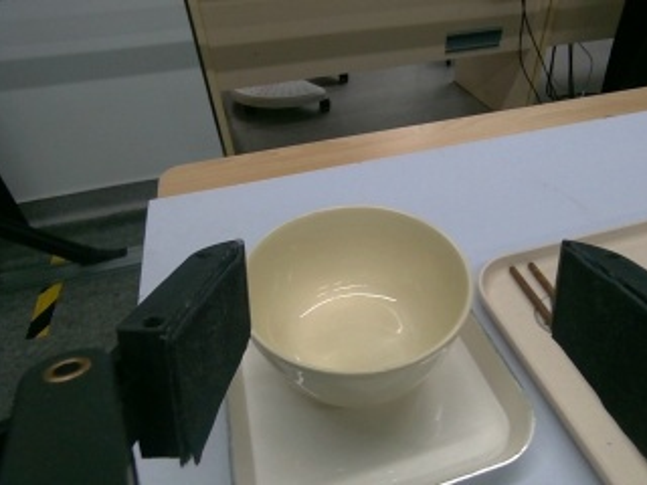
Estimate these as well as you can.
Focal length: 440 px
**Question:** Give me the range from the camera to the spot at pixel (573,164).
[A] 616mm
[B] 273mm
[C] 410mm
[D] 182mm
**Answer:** C

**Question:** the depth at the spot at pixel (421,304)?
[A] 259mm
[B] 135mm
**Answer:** A

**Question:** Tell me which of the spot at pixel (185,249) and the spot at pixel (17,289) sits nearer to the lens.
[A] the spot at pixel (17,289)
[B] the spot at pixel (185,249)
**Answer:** B

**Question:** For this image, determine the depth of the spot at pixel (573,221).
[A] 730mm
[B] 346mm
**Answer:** B

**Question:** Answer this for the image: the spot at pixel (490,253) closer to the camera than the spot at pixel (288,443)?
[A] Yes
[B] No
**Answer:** B

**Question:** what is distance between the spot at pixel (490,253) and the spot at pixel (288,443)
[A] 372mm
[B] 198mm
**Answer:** B

